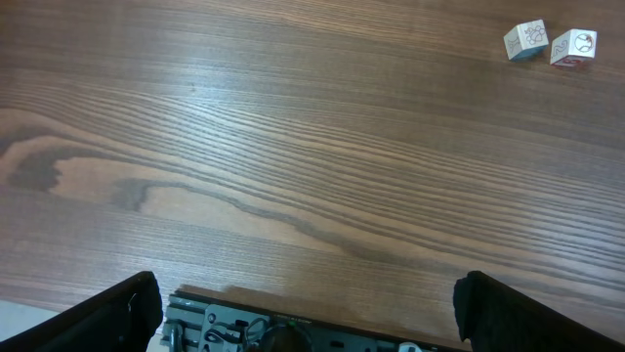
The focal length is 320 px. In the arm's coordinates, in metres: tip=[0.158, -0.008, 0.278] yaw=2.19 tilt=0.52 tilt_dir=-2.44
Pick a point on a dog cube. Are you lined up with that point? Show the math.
Dog cube: pixel (573, 47)
Where the gripper would land: (324, 219)
Offset right in the image ~ 0.280 m
Offset up in the image ~ 0.197 m
Image right, in the arm's axes = (cos(yaw), sin(yaw)) = (cos(2.19), sin(2.19)) = (-0.580, 0.814)
Image up, in the arm's axes = (-sin(yaw), cos(yaw)) = (-0.814, -0.580)
Move = offset right * image right + offset up * image up = 0.280 * (-0.580, 0.814) + 0.197 * (-0.814, -0.580) = (-0.323, 0.114) m
New position = tip + move = (0.158, -0.008) + (-0.323, 0.114) = (-0.165, 0.106) m
Distance to move = sqrt((-0.323)**2 + 0.114**2) = 0.343 m
Lined up (within 0.02 m)? 0.343 >= 0.02, so no
